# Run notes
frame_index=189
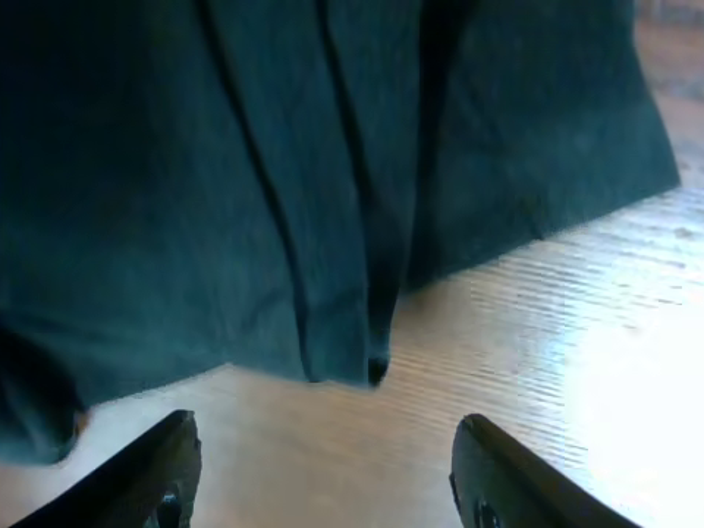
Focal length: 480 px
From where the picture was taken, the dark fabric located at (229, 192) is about 10.8cm away.
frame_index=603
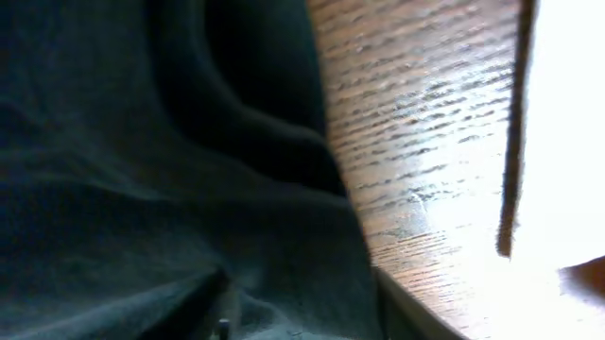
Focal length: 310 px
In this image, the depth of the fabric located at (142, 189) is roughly 7.2cm.
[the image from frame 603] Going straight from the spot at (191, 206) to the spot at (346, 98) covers 4.4cm.
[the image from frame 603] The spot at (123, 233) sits 7.9cm from the camera.
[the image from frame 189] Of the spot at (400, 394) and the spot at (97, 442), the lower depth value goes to the spot at (400, 394).
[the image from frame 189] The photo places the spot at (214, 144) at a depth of 10.4cm.
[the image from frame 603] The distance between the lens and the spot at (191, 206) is 7.4cm.
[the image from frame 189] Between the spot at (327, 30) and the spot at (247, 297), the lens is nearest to the spot at (327, 30).
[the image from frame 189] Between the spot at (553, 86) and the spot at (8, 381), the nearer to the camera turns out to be the spot at (553, 86).
